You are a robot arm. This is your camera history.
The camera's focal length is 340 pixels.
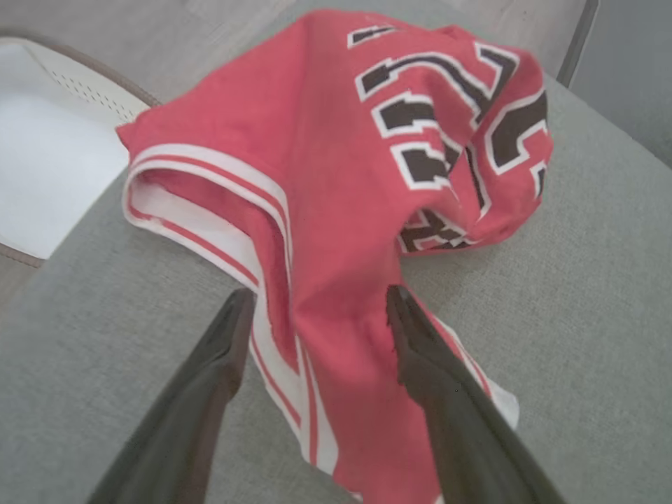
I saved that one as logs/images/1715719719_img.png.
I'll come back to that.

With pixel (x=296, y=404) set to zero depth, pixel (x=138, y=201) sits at 30 mm.
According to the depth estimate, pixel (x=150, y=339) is 160 mm from the camera.
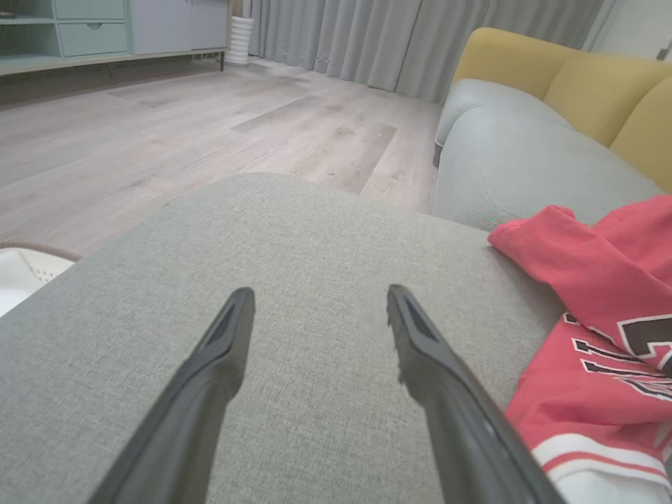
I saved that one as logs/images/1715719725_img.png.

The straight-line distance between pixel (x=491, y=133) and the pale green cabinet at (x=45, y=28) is 1889 mm.
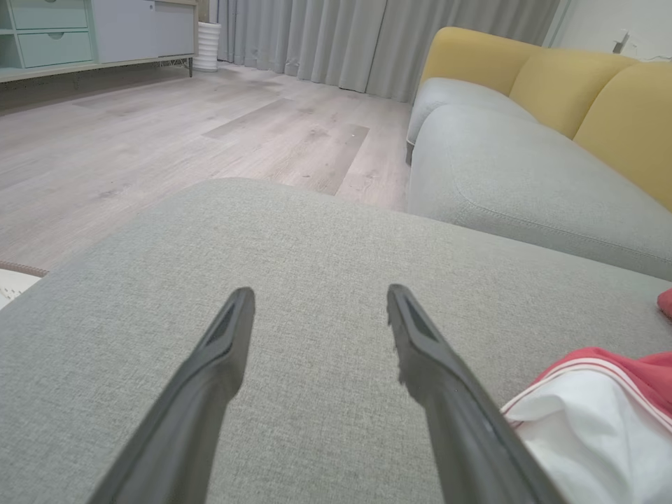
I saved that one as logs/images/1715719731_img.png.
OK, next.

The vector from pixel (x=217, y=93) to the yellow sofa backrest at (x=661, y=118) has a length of 2358 mm.
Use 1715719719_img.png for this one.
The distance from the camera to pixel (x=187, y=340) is 161 mm.
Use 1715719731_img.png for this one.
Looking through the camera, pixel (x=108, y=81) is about 2140 mm away.
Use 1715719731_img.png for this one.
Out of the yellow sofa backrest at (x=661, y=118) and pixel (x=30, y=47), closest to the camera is the yellow sofa backrest at (x=661, y=118).
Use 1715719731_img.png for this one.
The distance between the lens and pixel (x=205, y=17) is 2885 mm.
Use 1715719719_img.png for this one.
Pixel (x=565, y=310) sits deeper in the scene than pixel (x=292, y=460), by 52 mm.
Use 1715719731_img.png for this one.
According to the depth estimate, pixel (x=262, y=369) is 207 mm from the camera.
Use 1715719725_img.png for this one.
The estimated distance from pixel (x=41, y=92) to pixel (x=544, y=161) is 2141 mm.
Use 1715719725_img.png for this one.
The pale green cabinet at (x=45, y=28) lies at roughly 1415 mm from the camera.
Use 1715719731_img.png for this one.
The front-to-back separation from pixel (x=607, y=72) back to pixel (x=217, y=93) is 985 mm.
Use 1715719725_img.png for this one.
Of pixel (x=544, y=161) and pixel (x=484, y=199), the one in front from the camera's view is pixel (x=484, y=199).
